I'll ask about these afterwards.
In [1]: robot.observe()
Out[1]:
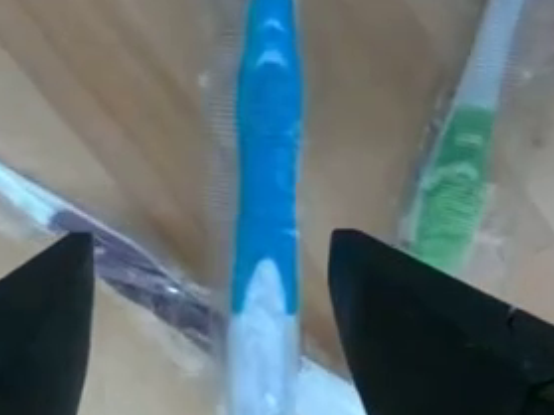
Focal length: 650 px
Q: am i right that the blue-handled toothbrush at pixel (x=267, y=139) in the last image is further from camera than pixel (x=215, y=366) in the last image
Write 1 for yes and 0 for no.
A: 0
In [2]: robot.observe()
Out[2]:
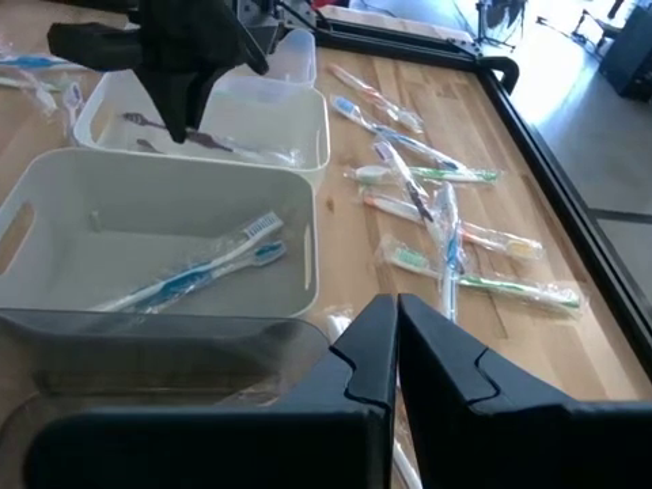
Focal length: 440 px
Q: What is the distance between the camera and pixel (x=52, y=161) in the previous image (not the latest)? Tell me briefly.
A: 133mm, roughly.
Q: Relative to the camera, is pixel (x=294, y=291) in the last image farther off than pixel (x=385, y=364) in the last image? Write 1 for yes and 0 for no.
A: 1
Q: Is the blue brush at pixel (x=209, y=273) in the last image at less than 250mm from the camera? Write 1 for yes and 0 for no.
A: 0
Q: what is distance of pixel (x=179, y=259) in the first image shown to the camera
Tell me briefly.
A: Roughly 144mm from the viewpoint.
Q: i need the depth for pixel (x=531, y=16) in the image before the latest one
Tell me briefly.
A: Roughly 119mm.
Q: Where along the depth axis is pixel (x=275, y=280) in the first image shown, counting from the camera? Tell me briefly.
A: Roughly 122mm.
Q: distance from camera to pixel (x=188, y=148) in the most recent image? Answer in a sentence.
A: Pixel (x=188, y=148) in the most recent image sits about 466mm away.
